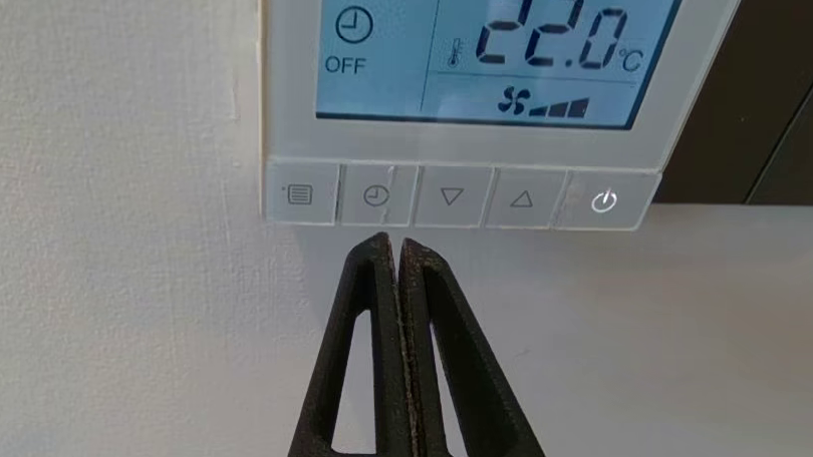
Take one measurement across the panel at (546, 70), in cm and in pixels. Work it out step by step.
Real span ≈ 8.5 cm
Endpoints: (264, 70), (709, 70)
Span in the image = 709 − 264 = 445 px
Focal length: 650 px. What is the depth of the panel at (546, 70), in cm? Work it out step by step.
Distance = focal length × real span / span in the image = 650 × 8.5 / 445 = 12.4 cm
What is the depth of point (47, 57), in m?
0.129
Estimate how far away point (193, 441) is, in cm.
20.1
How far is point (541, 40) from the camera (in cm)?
12.0
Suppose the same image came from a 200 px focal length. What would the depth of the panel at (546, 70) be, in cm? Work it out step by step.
Distance = focal length × real span / span in the image = 200 × 8.5 / 445 = 3.8 cm
